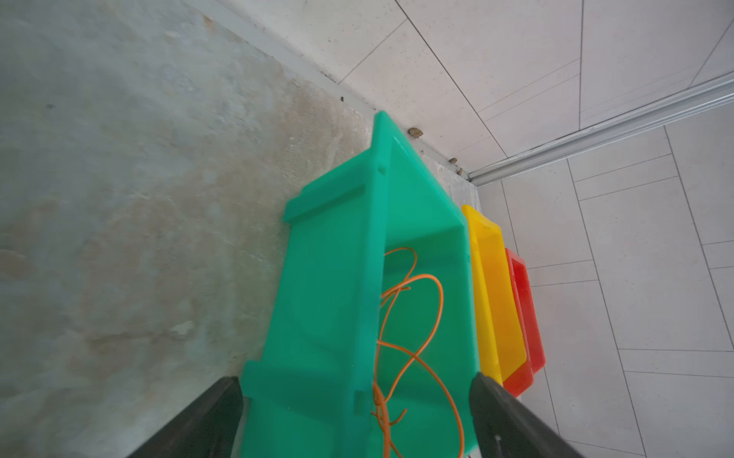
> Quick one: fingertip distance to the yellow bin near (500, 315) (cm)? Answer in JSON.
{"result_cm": 24.9}
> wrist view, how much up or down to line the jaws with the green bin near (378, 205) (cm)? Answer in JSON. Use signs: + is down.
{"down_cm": -4.9}
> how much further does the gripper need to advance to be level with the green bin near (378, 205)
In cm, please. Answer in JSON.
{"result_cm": 4.7}
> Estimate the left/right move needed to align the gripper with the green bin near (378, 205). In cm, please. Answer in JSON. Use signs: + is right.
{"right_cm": 1.0}
